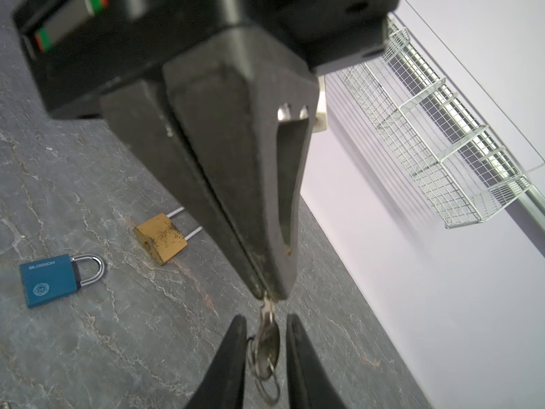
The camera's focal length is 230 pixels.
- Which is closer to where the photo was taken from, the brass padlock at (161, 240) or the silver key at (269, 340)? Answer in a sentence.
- For the brass padlock at (161, 240) versus the silver key at (269, 340), closer to the camera is the silver key.
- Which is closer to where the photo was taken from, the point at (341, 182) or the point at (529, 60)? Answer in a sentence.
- For the point at (341, 182) versus the point at (529, 60), closer to the camera is the point at (529, 60).
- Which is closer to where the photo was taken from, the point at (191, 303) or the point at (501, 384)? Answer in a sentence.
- For the point at (191, 303) versus the point at (501, 384), closer to the camera is the point at (191, 303).
